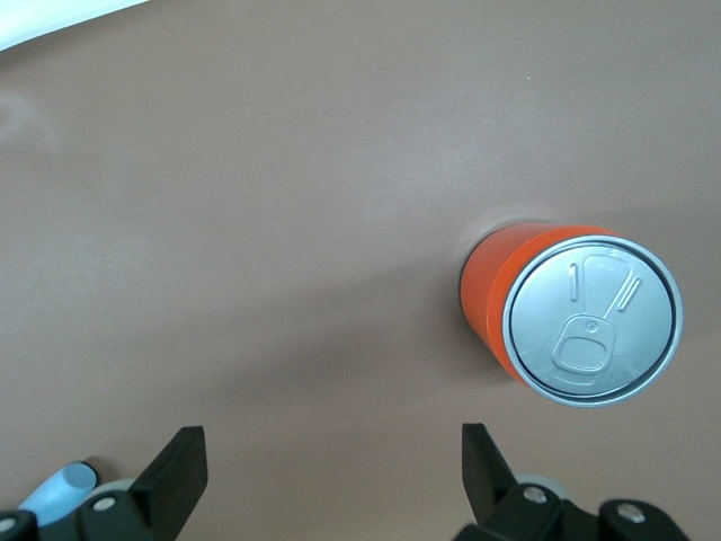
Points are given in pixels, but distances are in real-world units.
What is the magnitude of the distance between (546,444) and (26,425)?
81.0 centimetres

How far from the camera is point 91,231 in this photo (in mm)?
637

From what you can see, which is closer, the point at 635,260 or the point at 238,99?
the point at 635,260

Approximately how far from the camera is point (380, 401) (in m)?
0.649

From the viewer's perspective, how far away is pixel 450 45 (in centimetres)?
57.3

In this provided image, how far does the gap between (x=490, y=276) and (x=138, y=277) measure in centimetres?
50.2

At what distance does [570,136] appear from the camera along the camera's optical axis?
58.0cm

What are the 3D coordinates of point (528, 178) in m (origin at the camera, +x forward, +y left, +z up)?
(0.591, -0.225, 0.127)

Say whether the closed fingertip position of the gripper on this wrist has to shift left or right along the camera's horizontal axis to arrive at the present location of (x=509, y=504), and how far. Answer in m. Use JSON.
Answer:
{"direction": "right", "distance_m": 0.045}

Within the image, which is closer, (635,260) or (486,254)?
(635,260)

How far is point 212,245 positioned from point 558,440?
0.582 metres

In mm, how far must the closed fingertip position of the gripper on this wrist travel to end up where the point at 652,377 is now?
381

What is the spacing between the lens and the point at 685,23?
0.553m

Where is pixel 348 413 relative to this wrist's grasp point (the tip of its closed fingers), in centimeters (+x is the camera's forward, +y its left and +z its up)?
(49.0, 1.1, -15.1)

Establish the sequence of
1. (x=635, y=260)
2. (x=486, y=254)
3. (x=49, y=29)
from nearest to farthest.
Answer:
(x=635, y=260), (x=486, y=254), (x=49, y=29)

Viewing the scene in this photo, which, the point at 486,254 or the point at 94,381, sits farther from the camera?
the point at 94,381

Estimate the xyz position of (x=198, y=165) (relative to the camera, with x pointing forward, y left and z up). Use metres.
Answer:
(0.614, 0.233, 0.152)

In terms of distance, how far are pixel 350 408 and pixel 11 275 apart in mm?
551

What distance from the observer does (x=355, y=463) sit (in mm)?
665

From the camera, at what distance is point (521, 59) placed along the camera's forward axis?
57.0 centimetres

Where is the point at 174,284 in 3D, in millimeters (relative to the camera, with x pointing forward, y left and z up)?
(641, 279, -18)

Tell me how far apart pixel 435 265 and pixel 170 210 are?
38.8 centimetres

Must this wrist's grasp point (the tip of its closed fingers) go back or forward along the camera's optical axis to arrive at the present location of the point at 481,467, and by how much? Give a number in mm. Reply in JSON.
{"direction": "back", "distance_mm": 40}

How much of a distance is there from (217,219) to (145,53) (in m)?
0.246

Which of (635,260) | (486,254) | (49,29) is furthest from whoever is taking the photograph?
(49,29)

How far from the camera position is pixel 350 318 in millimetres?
633

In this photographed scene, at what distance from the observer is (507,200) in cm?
59.6
